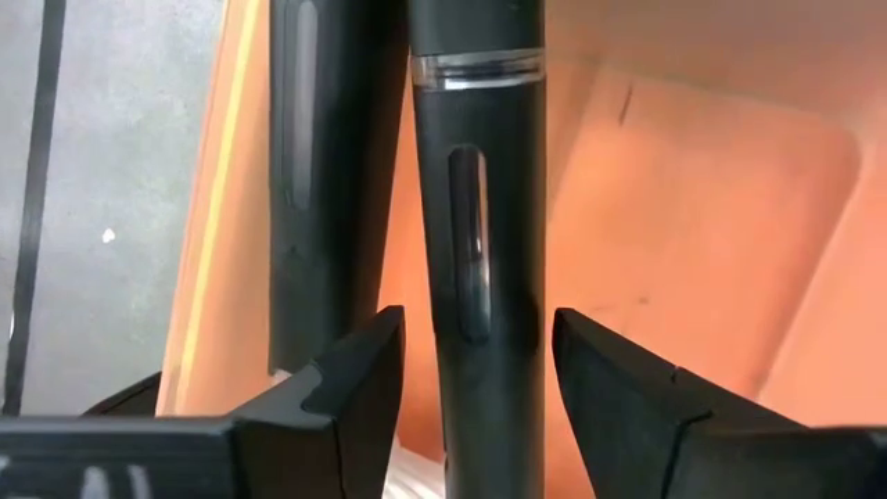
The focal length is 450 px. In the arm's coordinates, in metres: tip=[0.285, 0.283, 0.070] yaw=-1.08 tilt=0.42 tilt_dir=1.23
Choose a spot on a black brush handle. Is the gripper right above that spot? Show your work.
Black brush handle: pixel (474, 208)
Going straight down, the gripper lands at: (488, 332)
Offset right in the image ≈ 0.002 m
Offset up in the image ≈ 0.029 m
Image right, in the arm's axes = (cos(yaw), sin(yaw)) = (cos(-1.08), sin(-1.08)) = (0.471, -0.882)
Image up, in the arm's axes = (-sin(yaw), cos(yaw)) = (0.882, 0.471)
Move = offset right · image right + offset up · image up = 0.002 · (0.471, -0.882) + 0.029 · (0.882, 0.471) = (0.027, 0.012) m
Goal = tip + move = (0.285, 0.283) + (0.027, 0.012) = (0.312, 0.295) m
Distance to move = √(0.027² + 0.012²) = 0.030 m
Lined up (within 0.02 m)? 0.030 ≥ 0.02, so no
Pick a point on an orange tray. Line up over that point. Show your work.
Orange tray: pixel (693, 182)
Going straight down, the gripper lands at: (488, 332)
Offset right in the image ≈ 0.057 m
Offset up in the image ≈ 0.041 m
Image right, in the arm's axes = (cos(yaw), sin(yaw)) = (cos(-1.08), sin(-1.08)) = (0.471, -0.882)
Image up, in the arm's axes = (-sin(yaw), cos(yaw)) = (0.882, 0.471)
Move = offset right · image right + offset up · image up = 0.057 · (0.471, -0.882) + 0.041 · (0.882, 0.471) = (0.063, -0.031) m
Goal = tip + move = (0.285, 0.283) + (0.063, -0.031) = (0.348, 0.252) m
Distance to move = √(0.063² + (-0.031)²) = 0.070 m
Already lined up (within 0.02 m)? 0.070 ≥ 0.02, so no
